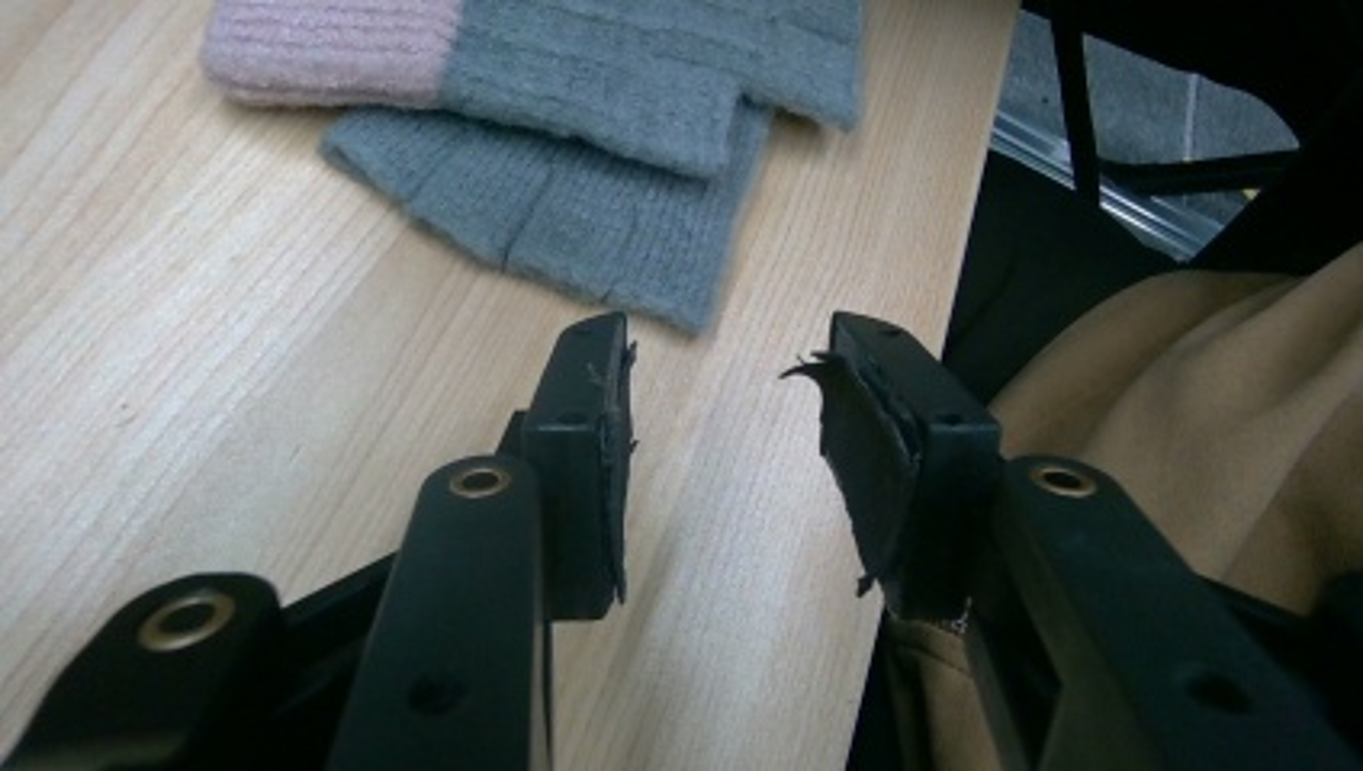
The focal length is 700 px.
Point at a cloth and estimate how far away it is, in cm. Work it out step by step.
Position in the image: (622, 72)
Endpoints: (226, 88), (856, 88)
Size in pixels = 856 − 226 = 630 px
Real size ≈ 15.6 cm
Distance = focal length × real size ÷ size in pixels = 700 × 15.6 ÷ 630 = 17.3 cm
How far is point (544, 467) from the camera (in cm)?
7.9
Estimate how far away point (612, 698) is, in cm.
13.2
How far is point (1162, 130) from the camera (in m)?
1.176
